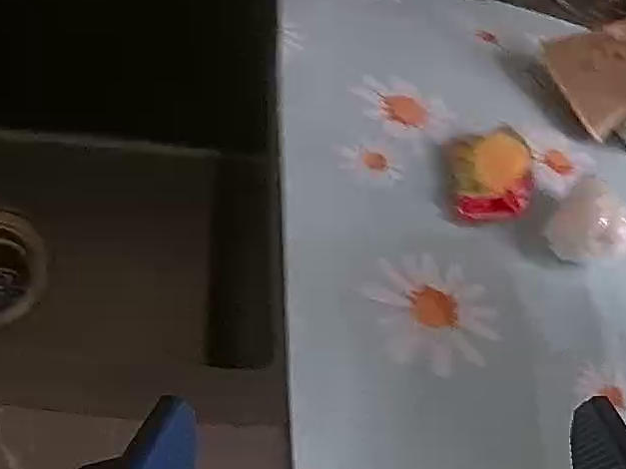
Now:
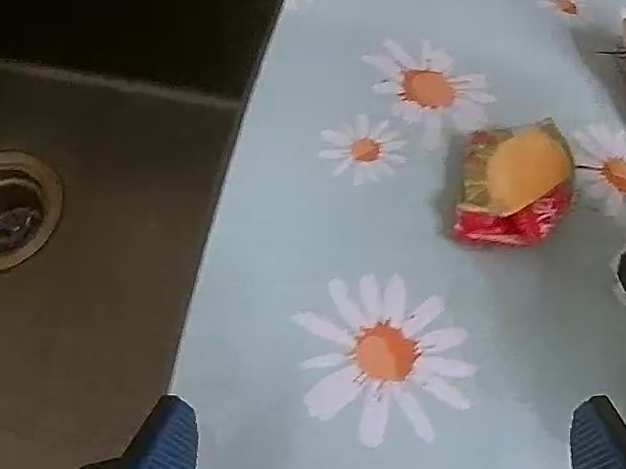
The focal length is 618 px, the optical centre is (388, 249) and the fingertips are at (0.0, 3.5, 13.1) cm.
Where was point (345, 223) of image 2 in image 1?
[375, 215]
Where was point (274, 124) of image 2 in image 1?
[300, 147]
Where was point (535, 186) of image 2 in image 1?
[510, 173]
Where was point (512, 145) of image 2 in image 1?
[486, 145]
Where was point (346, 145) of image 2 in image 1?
[358, 158]
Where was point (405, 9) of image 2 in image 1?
[371, 50]
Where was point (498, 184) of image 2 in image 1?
[483, 175]
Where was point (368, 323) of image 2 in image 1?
[416, 288]
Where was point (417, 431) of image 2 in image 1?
[475, 363]
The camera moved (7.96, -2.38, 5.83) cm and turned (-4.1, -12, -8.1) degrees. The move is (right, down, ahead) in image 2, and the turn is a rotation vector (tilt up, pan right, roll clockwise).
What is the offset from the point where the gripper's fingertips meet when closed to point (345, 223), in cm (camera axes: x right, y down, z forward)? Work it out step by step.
In image 1: (375, 215)
Lens distortion: small
With the camera's turn undone = (375, 215) rotated by (4.1, 12, 8.1) degrees = (514, 177)
Parallax in x = 514 - 345 = 169 px
Pixels from centre = 514 - 388 = 126 px
Depth = (focal length × move right - pixels from centre × move ahead) / parallax = (618 × 7.96 - 126 × 5.83) / 169 = (4919.28 - 734.58) / 169 = 4184.7 / 169 = 24.8 cm
Right of the camera = (x - centre x) × depth / focal length = (345 - 388) × 24.8 / 618 = -1.7 cm
Down from the camera = (y - centre y) × depth / focal length = (223 - 249) × 24.8 / 618 = -1.0 cm
Offset = (right, down, depth) - fingertips = (-1.7, -1.0, 24.8) - (0.0, 3.5, 13.1) = (-1.7, -4.5, 11.7) cm
Would the fingertips close on that exact spot? no
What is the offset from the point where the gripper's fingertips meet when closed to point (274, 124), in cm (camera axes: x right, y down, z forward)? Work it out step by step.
In image 1: (300, 147)
Lens distortion: small
With the camera's turn undone = (300, 147) rotated by (4.1, 12, 8.1) degrees = (448, 99)
Parallax in x = 448 - 274 = 174 px
Pixels from centre = 448 - 388 = 60 px
Depth = (focal length × move right - pixels from centre × move ahead) / parallax = (618 × 7.96 - 60 × 5.83) / 174 = (4919.28 - 349.8) / 174 = 4569.48 / 174 = 26.3 cm
Right of the camera ≈ -5.0 cm
Down from the camera ≈ -5.5 cm
Offset = (right, down, depth) - fingertips = (-5.0, -5.5, 26.3) - (0.0, 3.5, 13.1) = (-5.0, -9.0, 13.2) cm
Would the fingertips close on that exact spot? no
